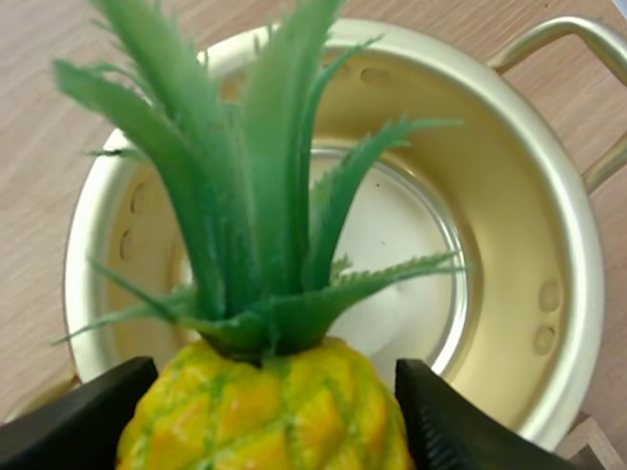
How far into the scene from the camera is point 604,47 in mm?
144

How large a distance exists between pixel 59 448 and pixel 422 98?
5.72 inches

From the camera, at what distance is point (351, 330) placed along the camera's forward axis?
0.217 m

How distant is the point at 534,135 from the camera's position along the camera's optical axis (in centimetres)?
15.8

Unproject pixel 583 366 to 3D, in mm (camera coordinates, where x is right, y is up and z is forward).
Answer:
(83, -41, 147)

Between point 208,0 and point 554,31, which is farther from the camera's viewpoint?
point 208,0

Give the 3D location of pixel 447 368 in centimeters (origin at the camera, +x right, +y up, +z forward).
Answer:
(5.7, -5.7, 20.7)

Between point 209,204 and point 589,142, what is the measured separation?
22.0cm

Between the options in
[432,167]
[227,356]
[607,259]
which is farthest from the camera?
[607,259]

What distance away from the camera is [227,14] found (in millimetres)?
236

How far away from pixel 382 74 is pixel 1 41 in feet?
0.578

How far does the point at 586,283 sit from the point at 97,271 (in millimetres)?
149

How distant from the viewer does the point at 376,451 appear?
83 millimetres

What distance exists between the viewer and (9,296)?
0.212 m

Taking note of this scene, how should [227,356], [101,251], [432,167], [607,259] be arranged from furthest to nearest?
1. [607,259]
2. [432,167]
3. [101,251]
4. [227,356]

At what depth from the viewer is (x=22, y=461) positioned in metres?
0.072

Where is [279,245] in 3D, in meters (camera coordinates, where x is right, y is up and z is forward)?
(-0.006, -0.002, 0.089)

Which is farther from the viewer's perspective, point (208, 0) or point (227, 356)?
point (208, 0)

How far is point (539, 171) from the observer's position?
0.523ft

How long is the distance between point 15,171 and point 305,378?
19.2cm

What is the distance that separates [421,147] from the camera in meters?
0.205

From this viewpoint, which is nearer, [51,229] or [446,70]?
[446,70]

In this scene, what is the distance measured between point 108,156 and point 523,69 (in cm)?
19.8
